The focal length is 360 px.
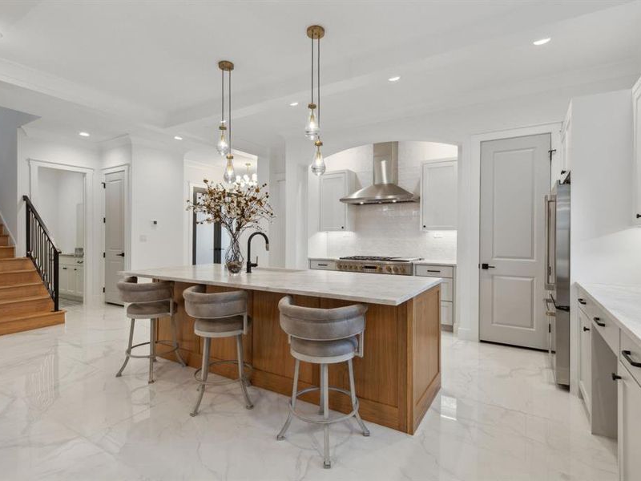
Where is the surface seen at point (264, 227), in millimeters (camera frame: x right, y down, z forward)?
(-1063, -253, 6845)

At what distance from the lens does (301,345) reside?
2.05 m

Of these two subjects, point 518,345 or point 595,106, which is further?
point 518,345

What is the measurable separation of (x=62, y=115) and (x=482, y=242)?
5.43 meters

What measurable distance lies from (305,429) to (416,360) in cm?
82

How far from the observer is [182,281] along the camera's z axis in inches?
118

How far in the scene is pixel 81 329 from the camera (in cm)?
454

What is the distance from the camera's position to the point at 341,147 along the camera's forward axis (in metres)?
5.13

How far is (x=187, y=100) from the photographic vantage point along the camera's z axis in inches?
174

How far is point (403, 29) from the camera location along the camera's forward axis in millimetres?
2859

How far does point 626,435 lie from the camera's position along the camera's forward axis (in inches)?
58.4

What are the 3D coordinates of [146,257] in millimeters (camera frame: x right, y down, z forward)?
(-2871, 285, 5923)

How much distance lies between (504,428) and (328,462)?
1170mm

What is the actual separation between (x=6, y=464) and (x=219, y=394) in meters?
1.19

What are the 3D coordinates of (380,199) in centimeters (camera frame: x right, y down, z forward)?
(84, -57, 493)

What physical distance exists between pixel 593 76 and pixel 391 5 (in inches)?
89.1

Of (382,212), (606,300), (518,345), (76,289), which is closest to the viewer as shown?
(606,300)

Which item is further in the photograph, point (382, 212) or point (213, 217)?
point (382, 212)

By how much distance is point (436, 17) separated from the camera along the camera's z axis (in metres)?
2.69

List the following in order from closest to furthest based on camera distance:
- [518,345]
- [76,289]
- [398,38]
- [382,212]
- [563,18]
[563,18], [398,38], [518,345], [382,212], [76,289]

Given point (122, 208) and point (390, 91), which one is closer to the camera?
point (390, 91)

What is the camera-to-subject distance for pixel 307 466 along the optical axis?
74.0 inches

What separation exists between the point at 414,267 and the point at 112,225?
5.03m
